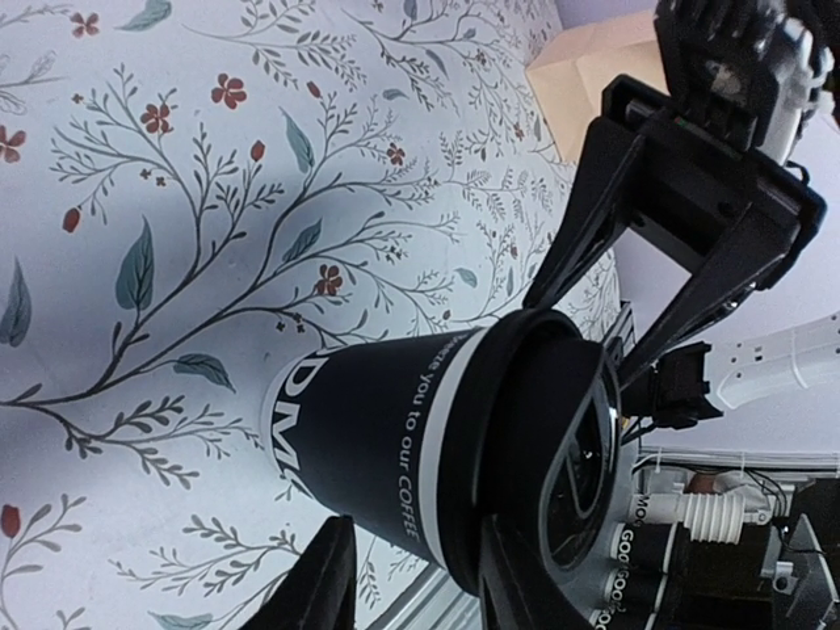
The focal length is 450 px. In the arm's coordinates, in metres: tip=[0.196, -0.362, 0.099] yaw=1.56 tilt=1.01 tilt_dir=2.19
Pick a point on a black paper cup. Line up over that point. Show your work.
Black paper cup: at (374, 425)
Going straight down, the gripper lands at: (417, 534)
Gap right in the image ≈ 0.010 m (measured parallel to the ground, though from here the point appears left of the landing spot)
Gap up in the image ≈ 0.022 m
Image right, in the arm's axes = (cos(yaw), sin(yaw)) = (cos(1.56), sin(1.56)) = (0.011, 1.000)
Image up, in the arm's axes = (-sin(yaw), cos(yaw)) = (-1.000, 0.011)
Move = gap right × image right + gap up × image up = 0.010 × (0.011, 1.000) + 0.022 × (-1.000, 0.011) = (-0.022, 0.010) m
New position = tip + move = (0.196, -0.362) + (-0.022, 0.010) = (0.174, -0.352) m
Distance to move = √((-0.022)² + 0.010²) = 0.024 m
Lined up before moving (within 0.02 m)? 0.024 ≥ 0.02, so no
